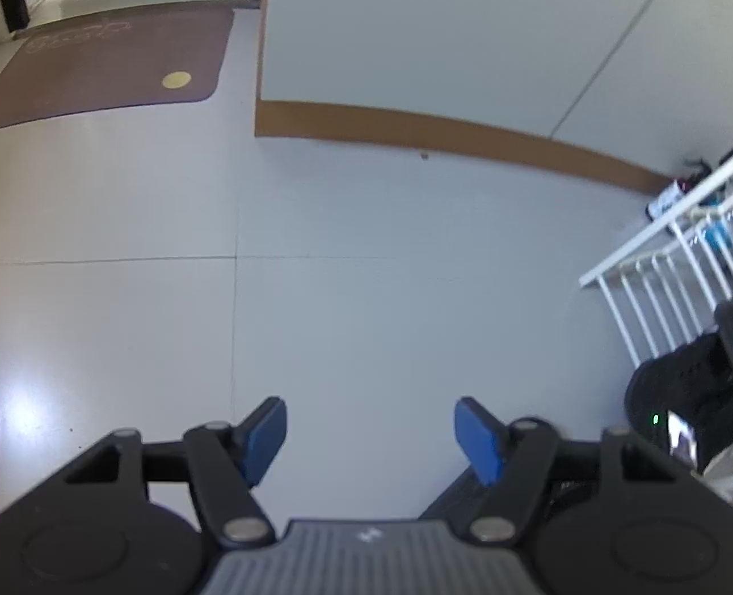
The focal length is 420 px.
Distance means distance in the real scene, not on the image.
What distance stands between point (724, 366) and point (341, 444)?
1.898ft

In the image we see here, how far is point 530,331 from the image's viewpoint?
583mm

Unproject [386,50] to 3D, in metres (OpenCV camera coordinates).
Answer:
(0.026, -0.328, 0.488)

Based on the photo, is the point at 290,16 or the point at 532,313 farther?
the point at 532,313

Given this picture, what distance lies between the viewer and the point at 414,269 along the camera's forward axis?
58.3 cm

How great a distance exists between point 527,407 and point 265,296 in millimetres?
377

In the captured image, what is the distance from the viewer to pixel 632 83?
1.706ft

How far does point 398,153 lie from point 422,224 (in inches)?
5.81

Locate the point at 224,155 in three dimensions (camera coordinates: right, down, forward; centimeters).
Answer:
(-22.0, -22.1, 60.1)

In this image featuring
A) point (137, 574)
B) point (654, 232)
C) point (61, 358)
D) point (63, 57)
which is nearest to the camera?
point (137, 574)

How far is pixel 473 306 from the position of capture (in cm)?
57.8

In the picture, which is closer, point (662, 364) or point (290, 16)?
point (290, 16)

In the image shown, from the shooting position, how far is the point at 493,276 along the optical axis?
609mm

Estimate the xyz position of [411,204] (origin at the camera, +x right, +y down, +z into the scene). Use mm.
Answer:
(69, -143, 634)

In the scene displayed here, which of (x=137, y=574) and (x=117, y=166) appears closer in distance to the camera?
(x=137, y=574)

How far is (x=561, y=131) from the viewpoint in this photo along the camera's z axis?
64.0cm

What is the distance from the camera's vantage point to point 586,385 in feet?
1.86

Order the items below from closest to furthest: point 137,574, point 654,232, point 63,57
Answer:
point 137,574 < point 654,232 < point 63,57

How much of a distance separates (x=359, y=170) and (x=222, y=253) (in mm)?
254

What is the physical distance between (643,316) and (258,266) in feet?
2.08

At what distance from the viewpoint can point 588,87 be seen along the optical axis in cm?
54.2

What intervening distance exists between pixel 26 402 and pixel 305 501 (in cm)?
37.2

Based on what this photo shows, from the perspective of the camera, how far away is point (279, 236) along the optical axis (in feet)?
1.84
